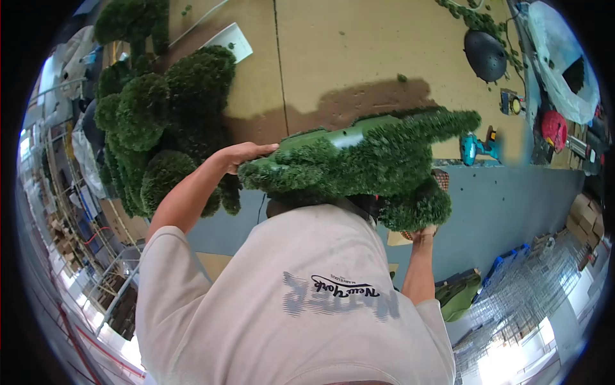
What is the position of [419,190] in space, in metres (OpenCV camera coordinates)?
(0.255, -0.007, 0.442)

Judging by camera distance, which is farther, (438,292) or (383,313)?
(438,292)

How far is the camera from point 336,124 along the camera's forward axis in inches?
22.76

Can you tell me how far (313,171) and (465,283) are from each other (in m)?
2.54

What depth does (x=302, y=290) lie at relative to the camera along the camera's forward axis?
8.81 inches

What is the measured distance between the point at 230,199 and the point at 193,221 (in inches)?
13.44

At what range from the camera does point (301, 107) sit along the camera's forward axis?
1.824 ft

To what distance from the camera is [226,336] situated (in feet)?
0.46

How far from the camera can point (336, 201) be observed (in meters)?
0.51

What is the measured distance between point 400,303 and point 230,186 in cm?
62.9

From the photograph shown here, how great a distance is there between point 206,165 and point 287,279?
28.7 cm

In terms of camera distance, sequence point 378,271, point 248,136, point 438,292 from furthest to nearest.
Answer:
point 438,292 > point 248,136 > point 378,271

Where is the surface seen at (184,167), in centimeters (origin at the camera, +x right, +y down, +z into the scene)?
(-32.7, -6.5, 40.4)

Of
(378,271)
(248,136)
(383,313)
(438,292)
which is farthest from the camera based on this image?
(438,292)

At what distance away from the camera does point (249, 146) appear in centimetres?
42.8

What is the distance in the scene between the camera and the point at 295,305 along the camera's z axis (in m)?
0.20

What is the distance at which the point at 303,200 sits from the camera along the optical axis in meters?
0.44

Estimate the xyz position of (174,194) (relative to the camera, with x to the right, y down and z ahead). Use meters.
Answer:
(-0.272, 0.002, 0.303)

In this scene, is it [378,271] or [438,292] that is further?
[438,292]

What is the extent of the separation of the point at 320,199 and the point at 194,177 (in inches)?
10.80

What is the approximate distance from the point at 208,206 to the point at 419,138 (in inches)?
20.20

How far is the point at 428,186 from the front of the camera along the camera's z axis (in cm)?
43.1
